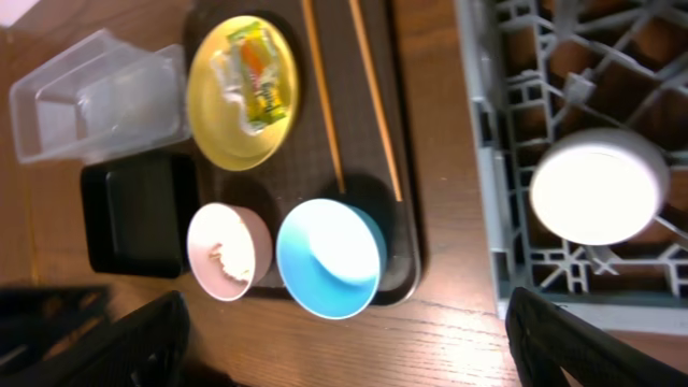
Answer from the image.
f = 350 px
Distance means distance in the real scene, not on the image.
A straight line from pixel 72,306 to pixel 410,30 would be 0.37 metres long.
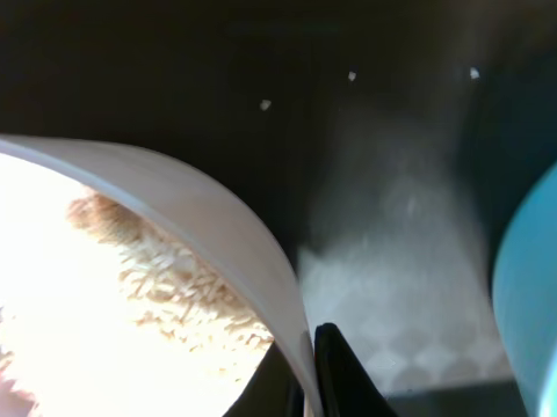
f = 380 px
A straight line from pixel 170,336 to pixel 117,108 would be 0.07 metres long.
